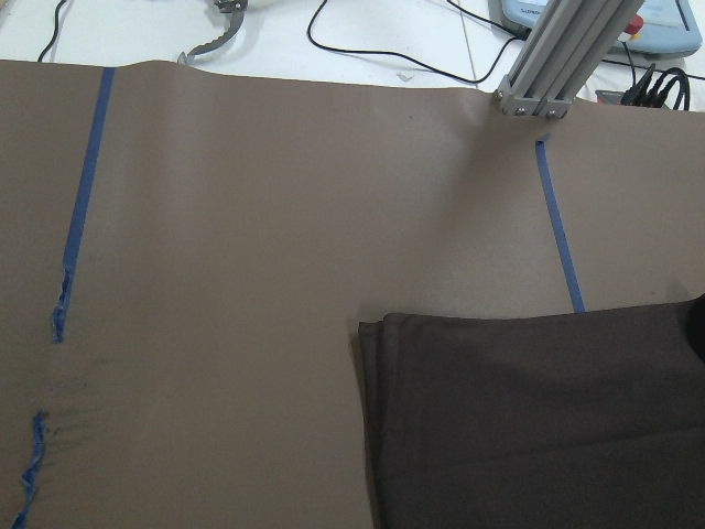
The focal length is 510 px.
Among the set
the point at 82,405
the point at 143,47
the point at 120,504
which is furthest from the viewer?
the point at 143,47

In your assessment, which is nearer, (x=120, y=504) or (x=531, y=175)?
(x=120, y=504)

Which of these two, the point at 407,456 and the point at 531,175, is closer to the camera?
the point at 407,456

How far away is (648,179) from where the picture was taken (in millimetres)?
506

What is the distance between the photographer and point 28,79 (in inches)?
17.45

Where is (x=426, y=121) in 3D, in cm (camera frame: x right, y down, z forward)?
(7.1, -14.0, 49.3)

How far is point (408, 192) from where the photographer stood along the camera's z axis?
454 millimetres

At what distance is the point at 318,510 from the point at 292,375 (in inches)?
3.56

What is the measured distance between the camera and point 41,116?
1.409 feet

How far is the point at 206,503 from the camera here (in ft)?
1.059

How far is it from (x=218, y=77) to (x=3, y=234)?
0.225m

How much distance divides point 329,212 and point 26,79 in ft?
0.947

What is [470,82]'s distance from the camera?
0.678m

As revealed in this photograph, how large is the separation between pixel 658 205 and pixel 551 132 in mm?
123

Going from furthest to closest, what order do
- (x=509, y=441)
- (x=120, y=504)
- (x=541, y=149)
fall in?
(x=541, y=149) > (x=509, y=441) > (x=120, y=504)

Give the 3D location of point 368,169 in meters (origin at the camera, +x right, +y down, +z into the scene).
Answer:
(0.014, -0.088, 0.458)

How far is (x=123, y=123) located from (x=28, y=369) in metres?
0.216

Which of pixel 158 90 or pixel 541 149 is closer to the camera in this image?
pixel 158 90

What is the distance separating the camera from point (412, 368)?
38.0cm

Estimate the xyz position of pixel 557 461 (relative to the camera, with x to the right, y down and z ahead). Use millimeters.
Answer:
(147, 139, 368)

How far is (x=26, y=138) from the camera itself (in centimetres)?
41.8

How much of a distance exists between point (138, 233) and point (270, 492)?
21.6cm

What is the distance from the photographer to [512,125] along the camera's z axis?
0.508 m
